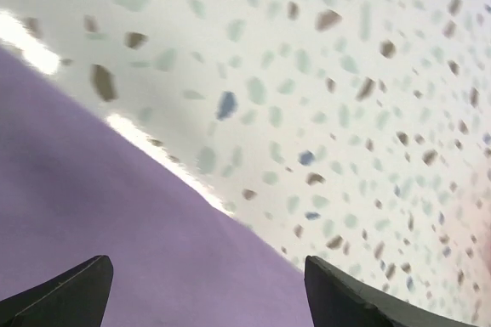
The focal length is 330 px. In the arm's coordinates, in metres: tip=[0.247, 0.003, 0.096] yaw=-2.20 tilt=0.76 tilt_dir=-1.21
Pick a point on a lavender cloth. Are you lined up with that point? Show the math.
Lavender cloth: at (50, 191)
Where the gripper would land if lowered vertically: (149, 215)
Offset right in the picture: about -0.059 m
Offset up in the picture: about 0.021 m
Picture right, in the arm's axes = (cos(yaw), sin(yaw)) = (cos(-2.20), sin(-2.20)) = (-0.589, -0.808)
Picture up, in the arm's axes = (-sin(yaw), cos(yaw)) = (0.808, -0.589)
Move = offset right * picture right + offset up * picture up = -0.059 * (-0.589, -0.808) + 0.021 * (0.808, -0.589) = (0.052, 0.035) m
New position = tip + move = (0.247, 0.003) + (0.052, 0.035) = (0.299, 0.038) m
Length of the move = sqrt(0.052^2 + 0.035^2) = 0.063 m
Lined up (within 0.02 m)? 0.063 >= 0.02, so no
